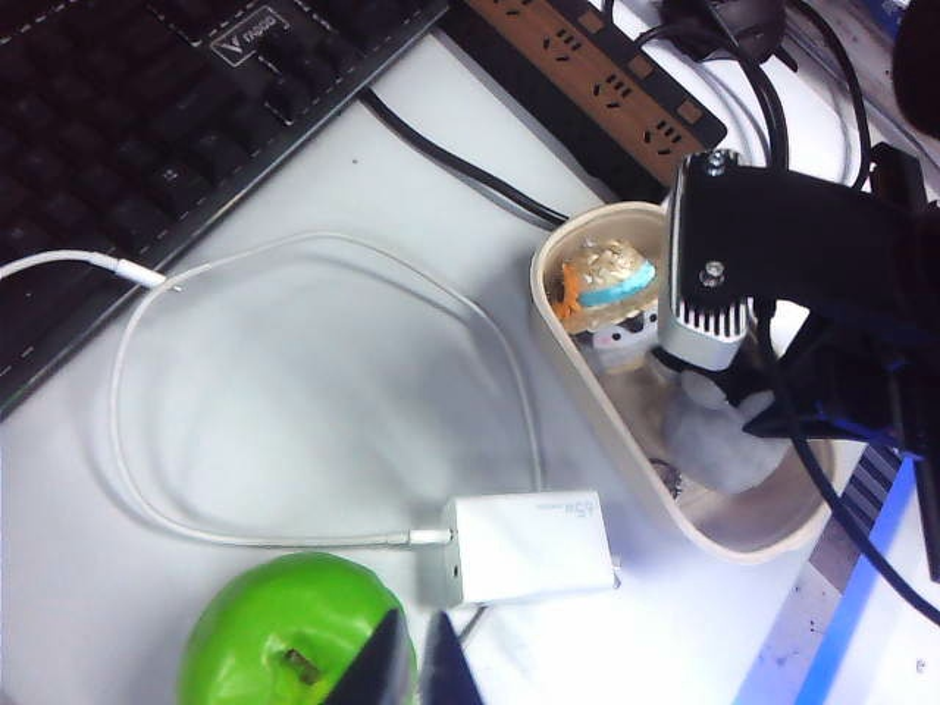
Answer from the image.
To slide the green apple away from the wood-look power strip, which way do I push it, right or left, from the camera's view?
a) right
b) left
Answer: b
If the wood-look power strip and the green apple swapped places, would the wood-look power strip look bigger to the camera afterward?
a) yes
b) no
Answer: a
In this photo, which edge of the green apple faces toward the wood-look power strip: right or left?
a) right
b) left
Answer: a
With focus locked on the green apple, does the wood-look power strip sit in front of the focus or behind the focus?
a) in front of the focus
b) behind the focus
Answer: b
